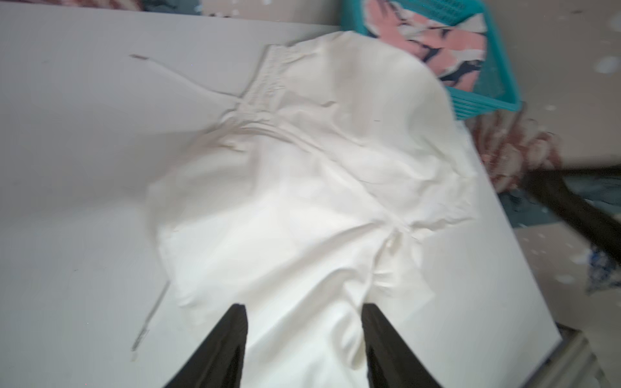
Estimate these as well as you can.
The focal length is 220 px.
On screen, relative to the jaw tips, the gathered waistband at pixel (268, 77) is higher.
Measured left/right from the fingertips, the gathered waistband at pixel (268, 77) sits 0.064 m to the left.
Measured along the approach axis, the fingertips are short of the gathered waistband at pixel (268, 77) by 0.340 m.
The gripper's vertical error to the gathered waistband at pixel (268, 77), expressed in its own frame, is 0.083 m up.
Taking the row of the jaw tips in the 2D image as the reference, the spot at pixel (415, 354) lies below it.
